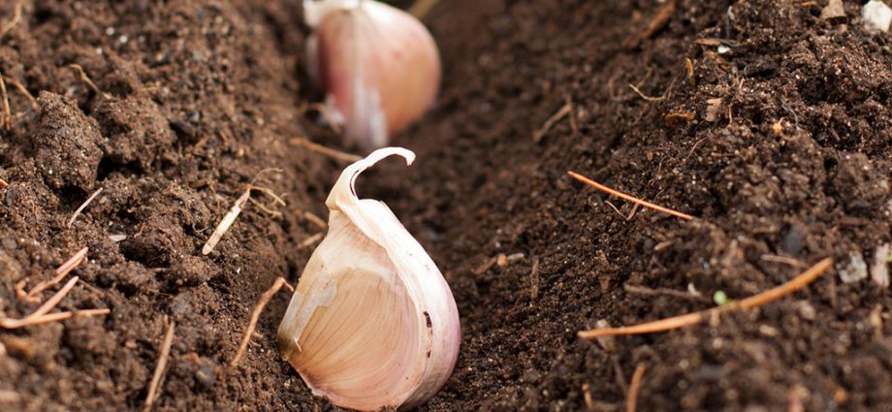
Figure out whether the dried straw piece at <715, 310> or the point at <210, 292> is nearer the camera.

the dried straw piece at <715, 310>

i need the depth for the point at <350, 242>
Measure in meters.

about 0.178 m

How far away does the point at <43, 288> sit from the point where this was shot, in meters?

about 0.160 m

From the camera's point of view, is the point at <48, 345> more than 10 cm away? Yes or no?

yes

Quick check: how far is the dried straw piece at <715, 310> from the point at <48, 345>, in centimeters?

about 8.9 cm

